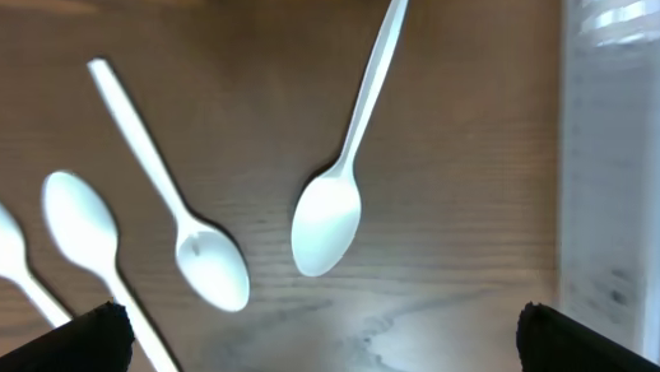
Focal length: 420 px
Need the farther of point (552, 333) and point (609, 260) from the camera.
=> point (609, 260)
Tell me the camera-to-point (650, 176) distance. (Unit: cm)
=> roughly 25.3 cm
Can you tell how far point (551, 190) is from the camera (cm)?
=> roughly 25.7 cm
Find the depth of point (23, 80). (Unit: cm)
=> roughly 23.1 cm
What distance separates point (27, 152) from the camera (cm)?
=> roughly 23.9 cm
